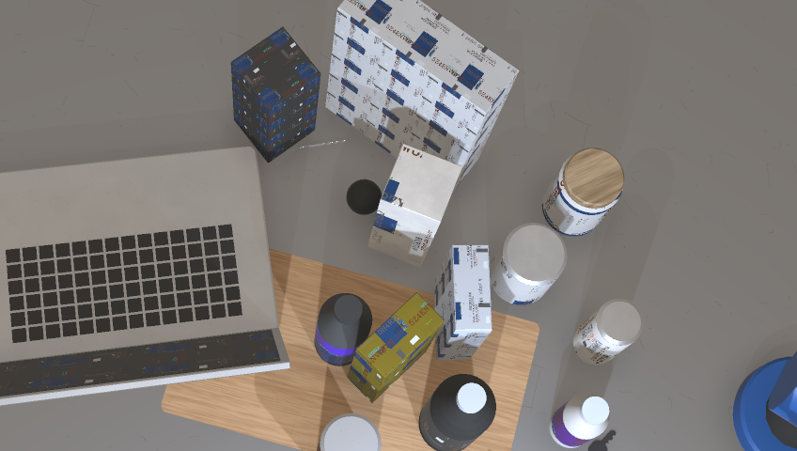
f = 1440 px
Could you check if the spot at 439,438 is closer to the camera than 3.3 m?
yes
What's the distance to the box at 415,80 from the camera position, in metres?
1.52 m
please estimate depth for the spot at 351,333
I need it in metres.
1.55 m
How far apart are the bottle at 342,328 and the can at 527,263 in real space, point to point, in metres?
0.23 m
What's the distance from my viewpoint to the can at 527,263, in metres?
1.63 m
